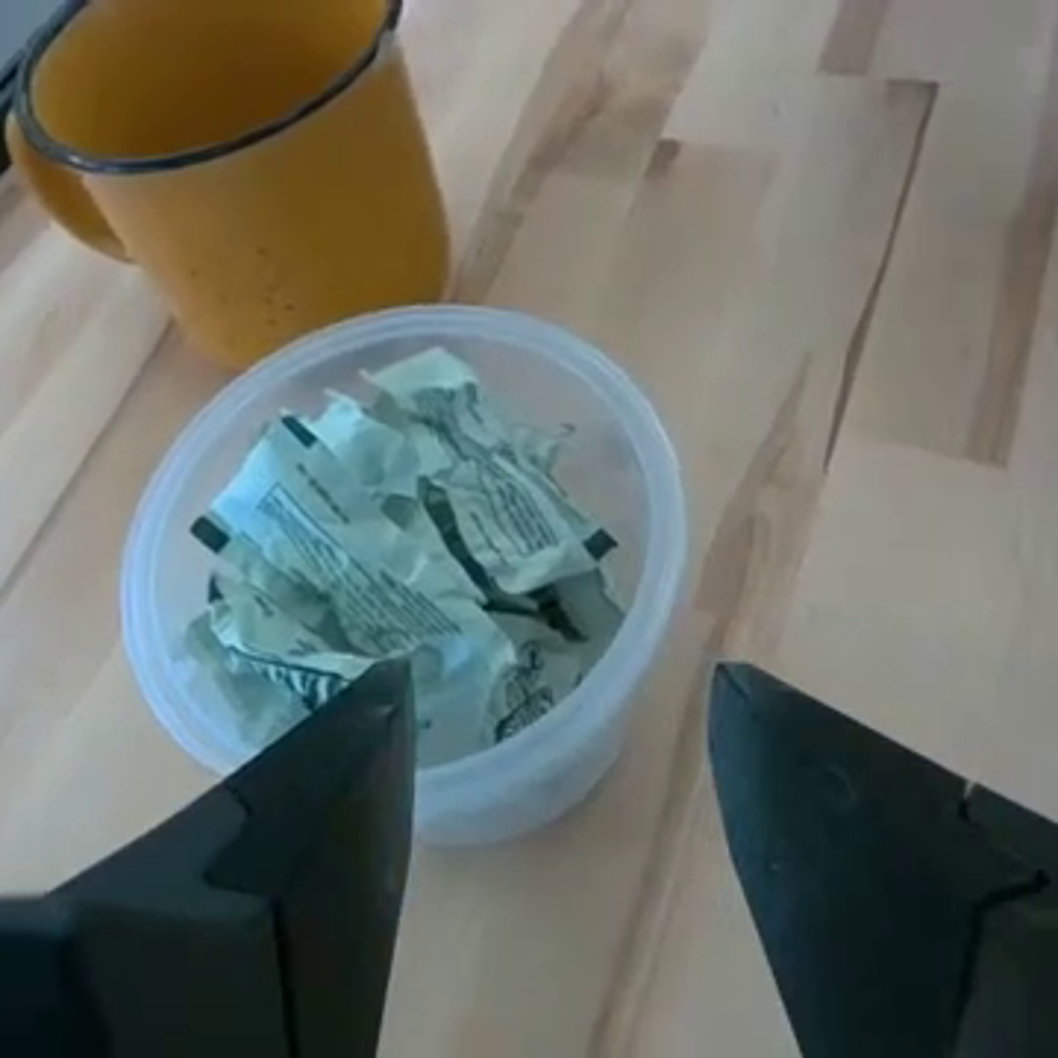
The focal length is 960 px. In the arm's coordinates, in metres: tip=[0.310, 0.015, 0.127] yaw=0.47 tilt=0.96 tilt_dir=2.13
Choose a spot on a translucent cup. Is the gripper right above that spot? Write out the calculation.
Translucent cup: pixel (401, 568)
Spot straight below the gripper: (600, 938)
Error right in the picture ≈ -0.029 m
Error up in the picture ≈ 0.044 m
Picture right, in the arm's axes = (cos(yaw), sin(yaw)) = (cos(0.47), sin(0.47)) = (0.892, 0.453)
Picture up, in the arm's axes = (-sin(yaw), cos(yaw)) = (-0.453, 0.892)
Move = error right × picture right + error up × picture up = -0.029 × (0.892, 0.453) + 0.044 × (-0.453, 0.892) = (-0.046, 0.026) m
Target = tip + move = (0.310, 0.015) + (-0.046, 0.026) = (0.264, 0.041) m
Distance to move = √((-0.046)² + 0.026²) = 0.053 m
Lined up (within 0.02 m)? 0.053 ≥ 0.02, so no
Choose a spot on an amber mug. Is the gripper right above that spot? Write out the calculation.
Amber mug: pixel (236, 163)
Spot straight below the gripper: (600, 938)
Error right in the picture ≈ -0.073 m
Error up in the picture ≈ 0.161 m
Picture right, in the arm's axes = (cos(yaw), sin(yaw)) = (cos(0.47), sin(0.47)) = (0.892, 0.453)
Picture up, in the arm's axes = (-sin(yaw), cos(yaw)) = (-0.453, 0.892)
Move = error right × picture right + error up × picture up = -0.073 × (0.892, 0.453) + 0.161 × (-0.453, 0.892) = (-0.138, 0.111) m
Target = tip + move = (0.310, 0.015) + (-0.138, 0.111) = (0.172, 0.126) m
Distance to move = √((-0.138)² + 0.111²) = 0.177 m
Lined up (within 0.02 m)? 0.177 ≥ 0.02, so no
